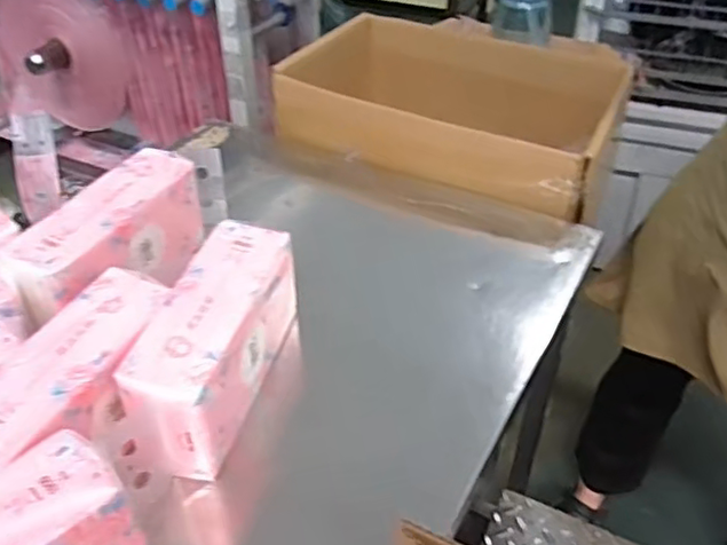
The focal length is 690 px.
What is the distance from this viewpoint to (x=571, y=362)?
4.952ft

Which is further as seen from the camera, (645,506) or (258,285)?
(645,506)

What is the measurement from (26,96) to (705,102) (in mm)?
2004

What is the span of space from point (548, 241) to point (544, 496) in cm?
75.0

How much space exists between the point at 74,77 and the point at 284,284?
154.7 cm

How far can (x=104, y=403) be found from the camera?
0.629 metres

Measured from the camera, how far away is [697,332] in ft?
3.210

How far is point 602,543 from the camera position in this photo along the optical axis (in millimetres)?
989

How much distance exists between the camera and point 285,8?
5.979 feet

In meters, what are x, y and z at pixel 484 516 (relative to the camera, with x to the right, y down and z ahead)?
(0.174, 0.351, 1.003)

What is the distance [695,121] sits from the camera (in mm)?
1734

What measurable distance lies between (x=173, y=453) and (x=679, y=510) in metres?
1.301

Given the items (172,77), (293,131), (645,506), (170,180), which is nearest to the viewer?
(170,180)

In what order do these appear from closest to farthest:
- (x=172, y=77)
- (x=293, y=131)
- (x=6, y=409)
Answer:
(x=6, y=409), (x=293, y=131), (x=172, y=77)

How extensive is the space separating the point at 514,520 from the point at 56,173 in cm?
184.2

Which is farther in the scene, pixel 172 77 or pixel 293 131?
pixel 172 77

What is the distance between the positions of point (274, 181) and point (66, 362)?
114.1cm

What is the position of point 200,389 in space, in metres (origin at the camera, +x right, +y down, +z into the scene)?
(-0.143, 0.103, 0.605)

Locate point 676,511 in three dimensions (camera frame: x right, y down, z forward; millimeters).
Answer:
(686, 525, 1551)

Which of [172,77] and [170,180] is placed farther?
[172,77]

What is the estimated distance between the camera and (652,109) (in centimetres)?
177.4

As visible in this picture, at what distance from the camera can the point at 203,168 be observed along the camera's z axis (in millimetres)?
924

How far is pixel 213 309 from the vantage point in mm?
685
